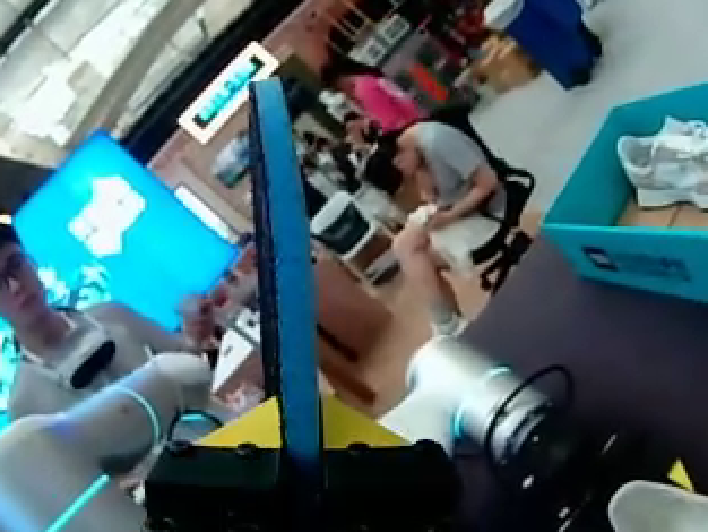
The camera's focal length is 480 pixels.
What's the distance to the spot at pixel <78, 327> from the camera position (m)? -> 1.0
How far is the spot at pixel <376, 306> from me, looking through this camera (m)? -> 3.4
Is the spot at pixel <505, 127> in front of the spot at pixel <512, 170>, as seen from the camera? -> no
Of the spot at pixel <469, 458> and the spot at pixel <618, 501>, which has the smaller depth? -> spot at pixel <618, 501>
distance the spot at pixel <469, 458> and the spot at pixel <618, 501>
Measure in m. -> 0.4
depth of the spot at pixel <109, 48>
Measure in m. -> 5.2
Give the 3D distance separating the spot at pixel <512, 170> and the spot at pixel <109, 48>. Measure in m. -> 5.6
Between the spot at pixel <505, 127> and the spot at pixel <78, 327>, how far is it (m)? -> 4.0
